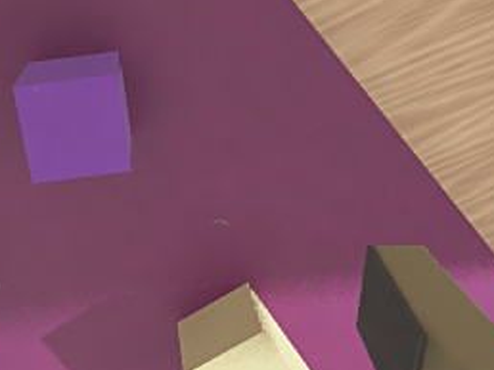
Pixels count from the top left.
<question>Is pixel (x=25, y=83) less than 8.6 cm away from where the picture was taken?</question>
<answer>no</answer>
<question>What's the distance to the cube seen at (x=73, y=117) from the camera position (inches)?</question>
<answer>7 in</answer>
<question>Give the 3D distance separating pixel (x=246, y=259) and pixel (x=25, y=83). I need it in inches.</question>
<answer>4 in</answer>
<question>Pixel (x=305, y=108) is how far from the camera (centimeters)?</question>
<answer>22 cm</answer>
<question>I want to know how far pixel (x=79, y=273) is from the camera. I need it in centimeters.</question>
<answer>23 cm</answer>
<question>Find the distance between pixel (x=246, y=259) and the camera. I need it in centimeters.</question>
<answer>24 cm</answer>
